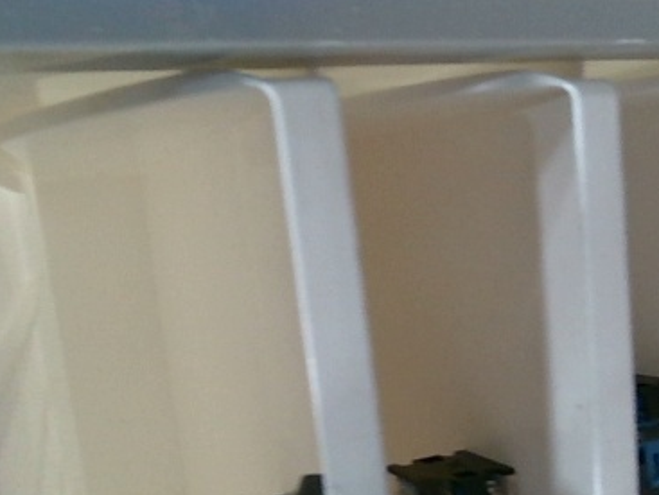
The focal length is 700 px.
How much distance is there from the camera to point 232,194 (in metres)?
0.165

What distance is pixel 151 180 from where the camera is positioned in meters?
0.257

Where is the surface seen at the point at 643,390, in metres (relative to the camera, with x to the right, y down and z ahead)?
(0.106, 0.048, 0.222)

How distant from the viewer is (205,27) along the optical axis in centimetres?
11.4

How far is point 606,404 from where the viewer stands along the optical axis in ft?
0.508

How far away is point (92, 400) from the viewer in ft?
0.938

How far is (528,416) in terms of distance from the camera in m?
0.188

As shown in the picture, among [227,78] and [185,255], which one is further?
[185,255]

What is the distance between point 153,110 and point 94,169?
11.8 cm

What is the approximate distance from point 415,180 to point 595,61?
0.073m

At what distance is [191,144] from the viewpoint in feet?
0.596

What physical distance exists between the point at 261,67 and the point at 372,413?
0.216 ft

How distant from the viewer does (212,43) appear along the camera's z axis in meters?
0.115

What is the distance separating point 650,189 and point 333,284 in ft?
0.466

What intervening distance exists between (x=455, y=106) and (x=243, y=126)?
2.29 inches

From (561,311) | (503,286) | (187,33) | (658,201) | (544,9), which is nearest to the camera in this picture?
(187,33)

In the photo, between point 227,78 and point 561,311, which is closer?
point 227,78

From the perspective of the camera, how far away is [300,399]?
0.136 m

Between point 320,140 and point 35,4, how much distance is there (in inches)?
1.81

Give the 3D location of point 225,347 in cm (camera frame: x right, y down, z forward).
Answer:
(-3.0, 2.9, 20.5)

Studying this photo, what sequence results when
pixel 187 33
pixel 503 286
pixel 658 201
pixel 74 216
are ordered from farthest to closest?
pixel 74 216 > pixel 658 201 > pixel 503 286 > pixel 187 33

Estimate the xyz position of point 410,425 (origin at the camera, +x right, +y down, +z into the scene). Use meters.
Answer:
(0.029, 0.064, 0.247)

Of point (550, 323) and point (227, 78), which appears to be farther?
point (550, 323)
